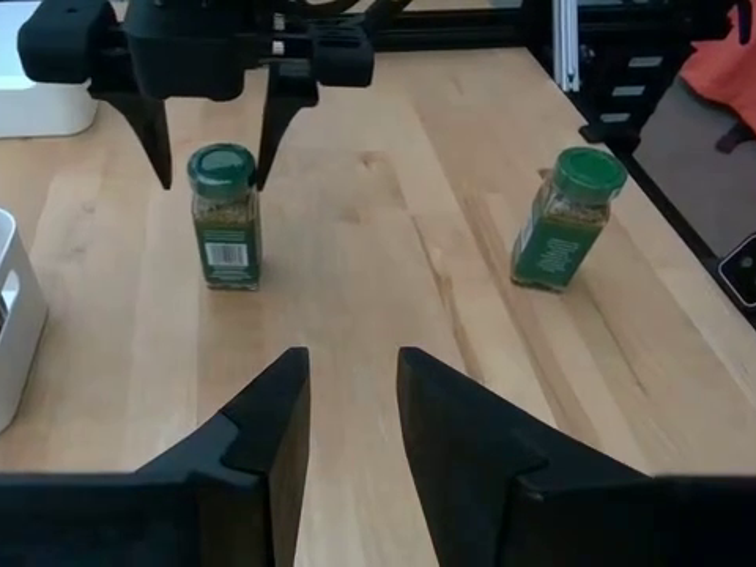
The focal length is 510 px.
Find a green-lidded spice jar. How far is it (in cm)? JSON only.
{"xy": [222, 164], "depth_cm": 33.1}
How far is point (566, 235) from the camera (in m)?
0.359
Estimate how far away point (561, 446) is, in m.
0.063
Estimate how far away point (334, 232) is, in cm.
44.5
